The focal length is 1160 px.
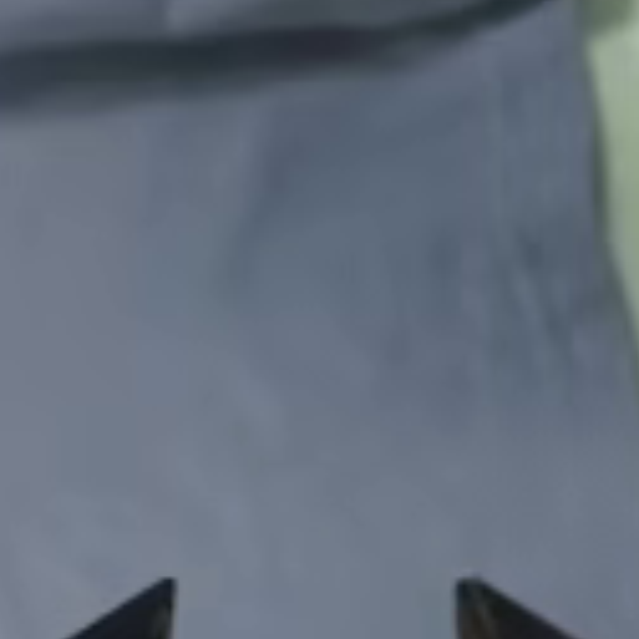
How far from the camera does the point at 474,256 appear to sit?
0.235 m

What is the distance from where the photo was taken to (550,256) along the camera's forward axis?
0.225 meters

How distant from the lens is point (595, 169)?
0.217m

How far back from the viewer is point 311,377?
26.4 centimetres

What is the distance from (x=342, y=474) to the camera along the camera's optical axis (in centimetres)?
26.2

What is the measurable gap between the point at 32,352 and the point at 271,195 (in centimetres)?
9.3

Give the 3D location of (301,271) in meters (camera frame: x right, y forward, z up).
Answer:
(-0.004, 0.261, 0.011)

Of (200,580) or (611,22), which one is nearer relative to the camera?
(611,22)

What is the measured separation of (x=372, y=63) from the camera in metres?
0.243

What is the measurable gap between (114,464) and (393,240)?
4.21 inches

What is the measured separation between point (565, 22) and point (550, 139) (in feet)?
0.069

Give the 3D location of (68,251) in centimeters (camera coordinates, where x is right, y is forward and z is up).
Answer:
(-6.5, 30.3, 1.8)

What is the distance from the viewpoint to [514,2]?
0.222m

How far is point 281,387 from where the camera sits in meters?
0.269

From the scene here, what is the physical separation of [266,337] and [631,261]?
0.089 metres

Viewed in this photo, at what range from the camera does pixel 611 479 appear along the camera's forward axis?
0.224m

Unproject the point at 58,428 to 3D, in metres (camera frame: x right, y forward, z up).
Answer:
(-0.071, 0.315, -0.030)

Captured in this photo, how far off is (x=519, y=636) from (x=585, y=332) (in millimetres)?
75

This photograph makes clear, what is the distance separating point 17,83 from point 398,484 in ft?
0.476
